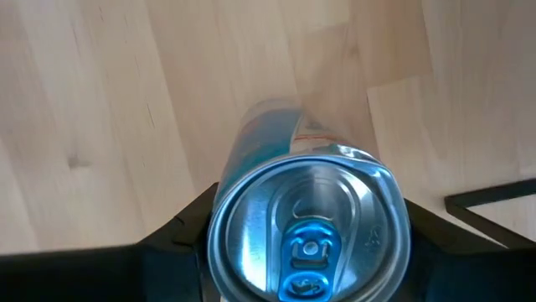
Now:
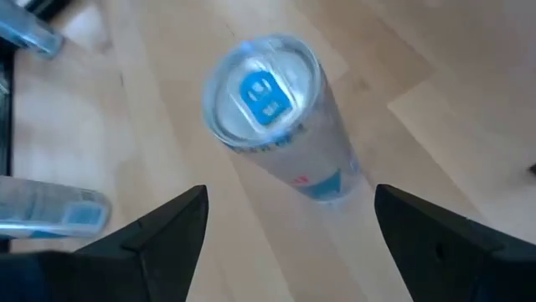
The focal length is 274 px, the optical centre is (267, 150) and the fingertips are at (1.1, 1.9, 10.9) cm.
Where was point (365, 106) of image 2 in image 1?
[344, 81]
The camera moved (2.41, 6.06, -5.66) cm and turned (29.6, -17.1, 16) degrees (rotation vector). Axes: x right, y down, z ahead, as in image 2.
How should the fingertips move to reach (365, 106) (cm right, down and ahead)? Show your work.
Same point in image 1: (344, 81)
Lens distortion: small
With the camera's turn undone = (344, 81) rotated by (-29.6, 17.1, -16) degrees = (437, 191)
Shift in y = 191 - 106 = 85 px
Pixels from centre = 191 - 150 = 41 px
Depth = (focal length * move down - pixels from centre * move ahead) / shift = (274 * 6.06 - 41 * (-5.66)) / 85 = (1660.44 - (-232.06)) / 85 = 1892.5 / 85 = 22.3 cm
Right of the camera = (x - centre x) * depth / focal length = (365 - 267) * 22.3 / 274 = 8.0 cm
Down from the camera = (y - centre y) * depth / focal length = (106 - 150) * 22.3 / 274 = -3.6 cm
Offset = (right, down, depth) - fingertips = (8.0, -3.6, 22.3) - (1.1, 1.9, 10.9) = (6.9, -5.5, 11.4) cm
Between the fingers? no
